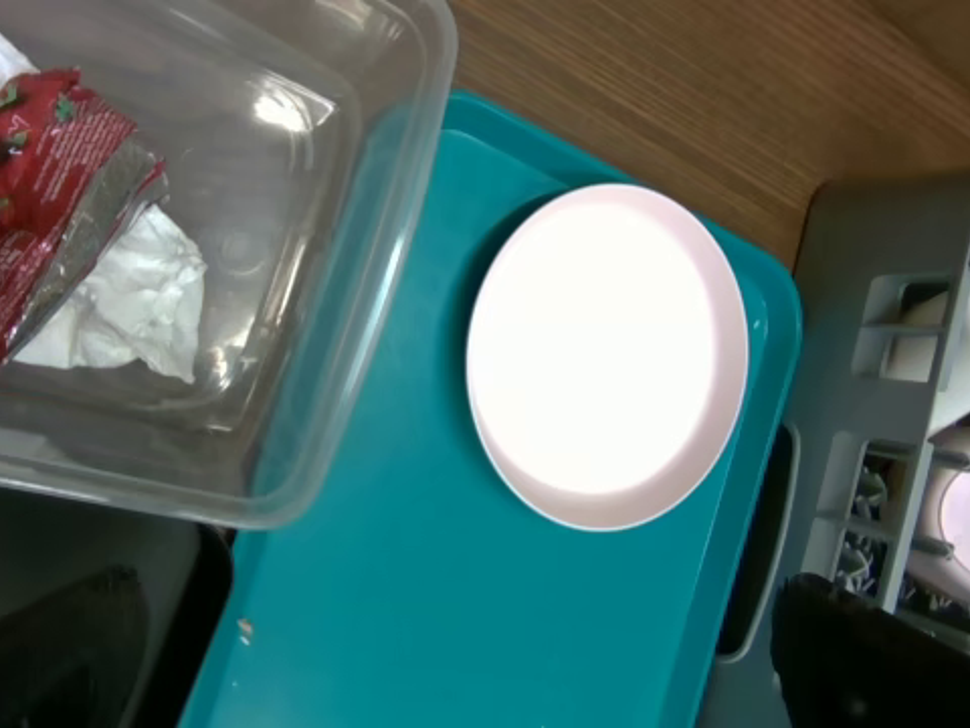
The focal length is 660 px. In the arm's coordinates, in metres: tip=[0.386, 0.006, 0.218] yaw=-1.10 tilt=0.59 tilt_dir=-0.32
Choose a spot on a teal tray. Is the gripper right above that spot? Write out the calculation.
Teal tray: at (445, 613)
Spot straight below the gripper: (291, 449)
Gap right in the image ≈ 0.098 m
Gap up in the image ≈ -0.112 m
Image right, in the arm's axes = (cos(yaw), sin(yaw)) = (cos(-1.10), sin(-1.10)) = (0.454, -0.891)
Image up, in the arm's axes = (-sin(yaw), cos(yaw)) = (0.891, 0.454)
Move = gap right · image right + gap up · image up = 0.098 · (0.454, -0.891) + (-0.112) · (0.891, 0.454) = (-0.055, -0.138) m
Target = tip + move = (0.386, 0.006) + (-0.055, -0.138) = (0.331, -0.132) m
Length of the move = √((-0.055)² + (-0.138)²) = 0.149 m
Lined up (within 0.02 m)? 0.149 ≥ 0.02, so no
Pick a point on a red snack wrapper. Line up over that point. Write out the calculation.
Red snack wrapper: at (53, 180)
Spot straight below the gripper: (291, 449)
Gap right in the image ≈ -0.068 m
Gap up in the image ≈ 0.086 m
Image right, in the arm's axes = (cos(yaw), sin(yaw)) = (cos(-1.10), sin(-1.10)) = (0.454, -0.891)
Image up, in the arm's axes = (-sin(yaw), cos(yaw)) = (0.891, 0.454)
Move = gap right · image right + gap up · image up = -0.068 · (0.454, -0.891) + 0.086 · (0.891, 0.454) = (0.046, 0.100) m
Target = tip + move = (0.386, 0.006) + (0.046, 0.100) = (0.432, 0.106) m
Length of the move = √(0.046² + 0.100²) = 0.110 m
Lined up already (within 0.02 m)? 0.110 ≥ 0.02, so no
